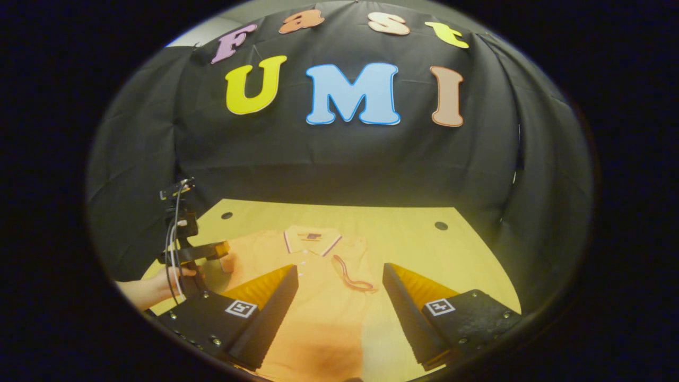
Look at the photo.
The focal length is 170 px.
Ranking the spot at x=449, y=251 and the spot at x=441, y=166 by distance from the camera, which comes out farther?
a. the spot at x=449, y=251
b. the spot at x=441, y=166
b. the spot at x=441, y=166
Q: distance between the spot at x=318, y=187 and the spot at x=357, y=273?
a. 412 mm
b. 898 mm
a. 412 mm
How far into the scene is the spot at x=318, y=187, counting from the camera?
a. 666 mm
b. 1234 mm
a. 666 mm
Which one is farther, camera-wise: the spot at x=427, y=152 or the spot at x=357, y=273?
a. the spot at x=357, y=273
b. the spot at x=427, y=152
b. the spot at x=427, y=152
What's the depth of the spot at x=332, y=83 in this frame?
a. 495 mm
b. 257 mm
a. 495 mm
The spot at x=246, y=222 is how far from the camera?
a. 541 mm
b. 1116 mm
a. 541 mm
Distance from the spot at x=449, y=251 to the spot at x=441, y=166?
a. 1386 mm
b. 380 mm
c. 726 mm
b. 380 mm
